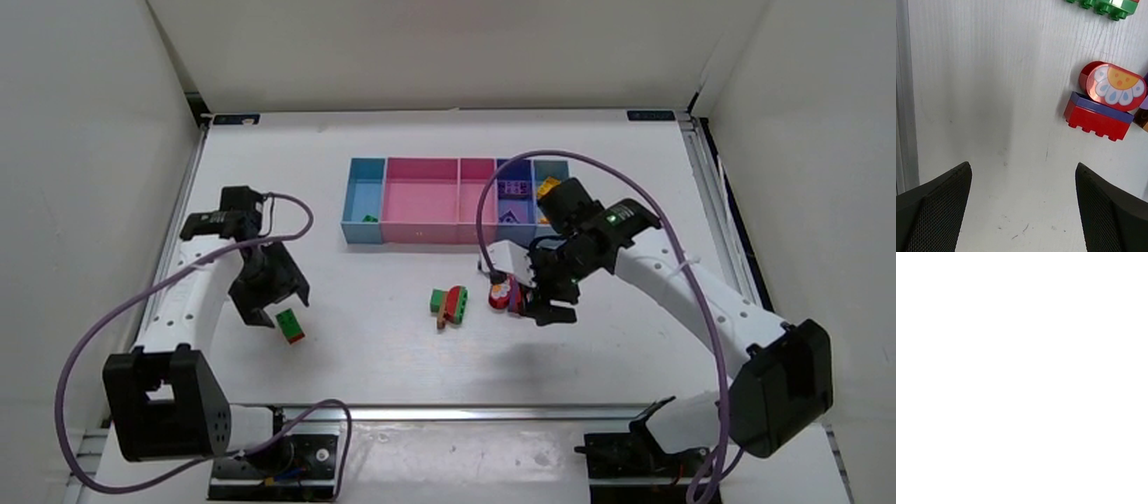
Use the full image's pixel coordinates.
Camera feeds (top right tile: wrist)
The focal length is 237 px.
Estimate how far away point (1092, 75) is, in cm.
22.7
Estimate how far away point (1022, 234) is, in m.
0.336
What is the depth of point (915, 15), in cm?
23.1
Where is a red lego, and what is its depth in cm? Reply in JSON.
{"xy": [1098, 119], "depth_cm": 24.4}
